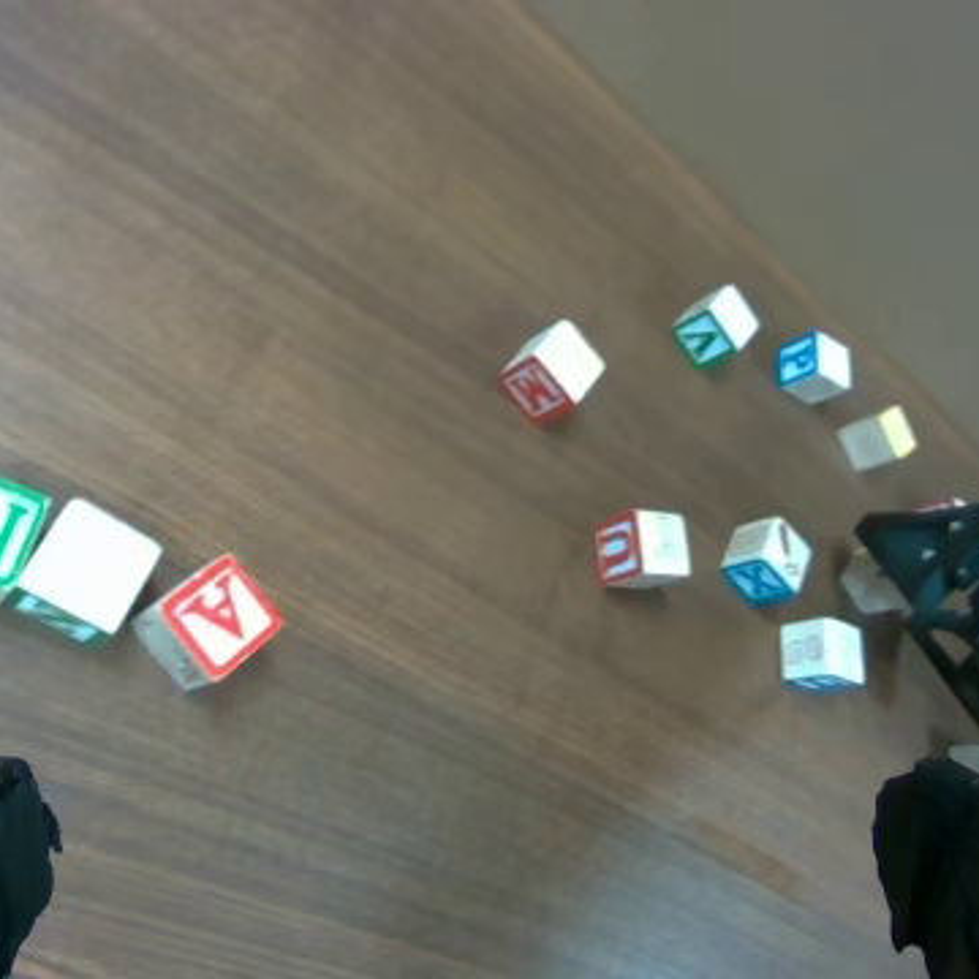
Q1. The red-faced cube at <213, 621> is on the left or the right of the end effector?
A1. left

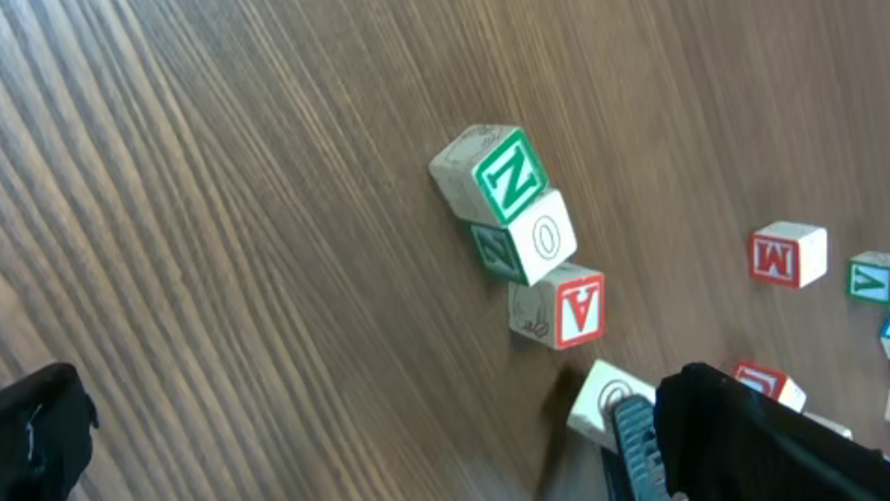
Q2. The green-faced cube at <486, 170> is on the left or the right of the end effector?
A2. right

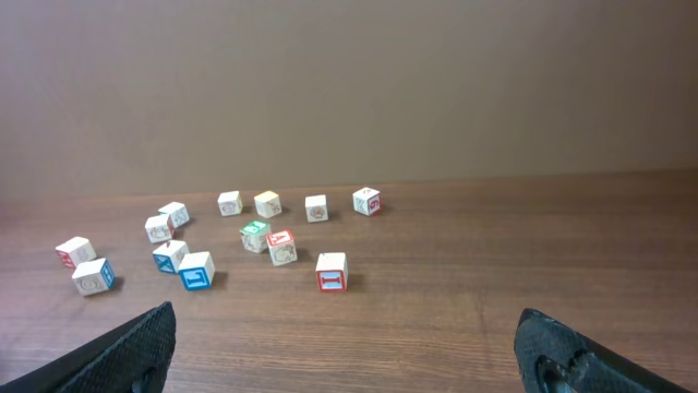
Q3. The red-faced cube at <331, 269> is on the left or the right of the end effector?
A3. left

